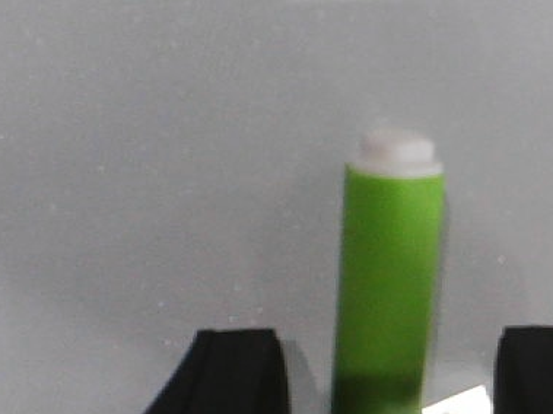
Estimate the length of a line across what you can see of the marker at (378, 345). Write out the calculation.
Physical size ~ 1.5 cm
Opposite edges: (334, 343), (427, 349)
Size in pixels = sqrt((427 - 334)**2 + (349 - 343)**2) = 93 px
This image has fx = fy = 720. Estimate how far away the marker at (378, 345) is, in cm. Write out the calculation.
Distance = focal length * physical size / size in pixels = 720 * 1.5 / 93 = 11.6 cm
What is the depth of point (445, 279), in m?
0.12
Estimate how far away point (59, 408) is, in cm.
12.7
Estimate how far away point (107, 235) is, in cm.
12.0
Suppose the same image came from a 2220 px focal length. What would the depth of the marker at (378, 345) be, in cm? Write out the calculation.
Distance = focal length * physical size / size in pixels = 2220 * 1.5 / 93 = 35.8 cm
